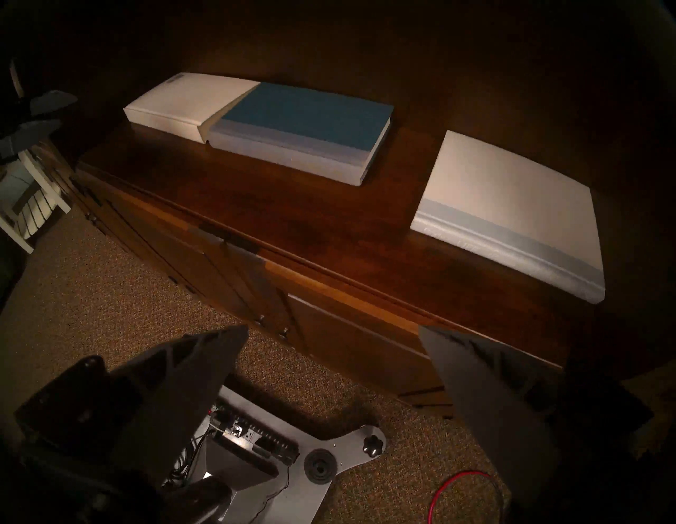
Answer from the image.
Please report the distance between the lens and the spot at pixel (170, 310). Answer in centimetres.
105.3 cm

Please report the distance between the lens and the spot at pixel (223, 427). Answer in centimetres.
69.3 cm

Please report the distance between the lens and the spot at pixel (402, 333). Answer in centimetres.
27.0 cm

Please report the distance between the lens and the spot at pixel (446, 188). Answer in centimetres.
30.2 cm

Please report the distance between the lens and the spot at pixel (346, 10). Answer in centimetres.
28.8 cm

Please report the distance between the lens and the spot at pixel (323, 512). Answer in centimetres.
69.2 cm

